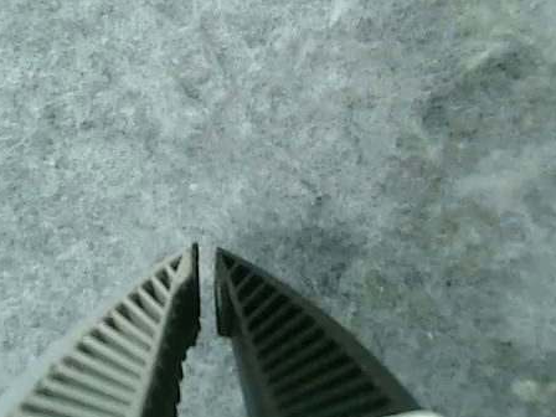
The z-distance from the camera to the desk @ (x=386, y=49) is 17 centimeters.
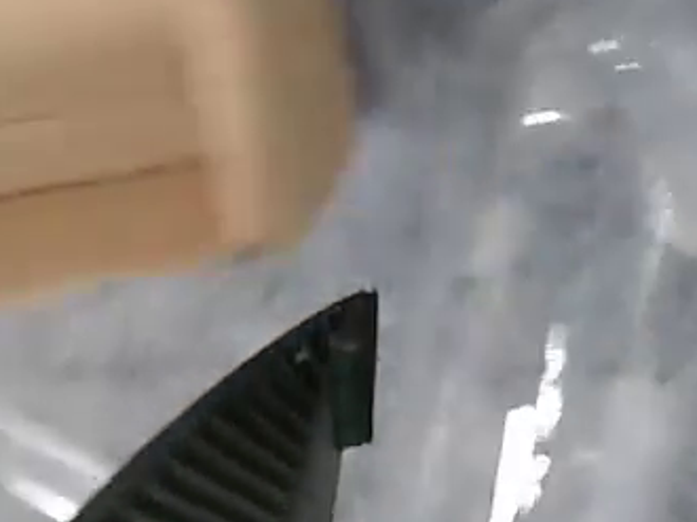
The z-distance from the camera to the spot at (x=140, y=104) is 16 centimeters.
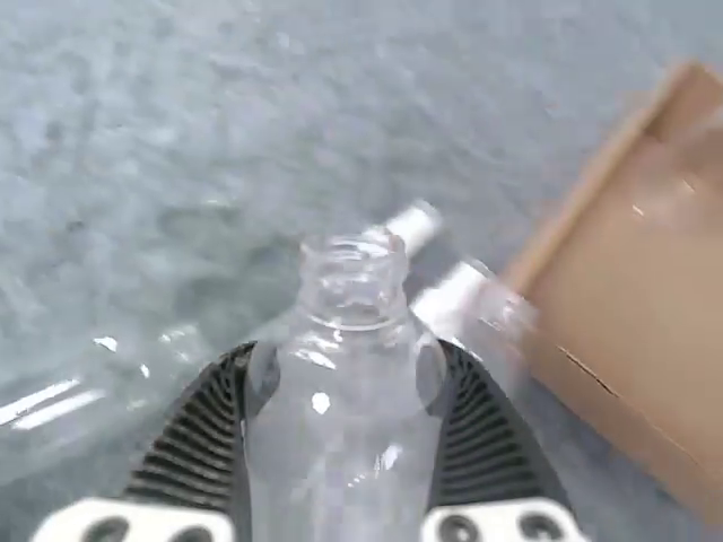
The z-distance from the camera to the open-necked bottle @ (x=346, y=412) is 12 centimeters.
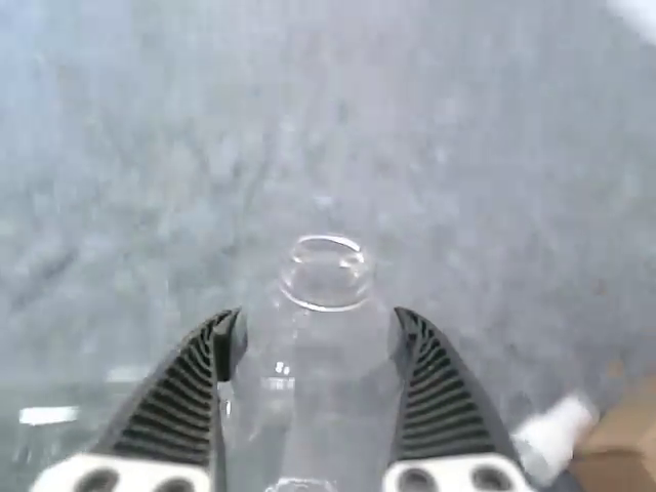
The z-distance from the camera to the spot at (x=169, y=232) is 24 centimeters.
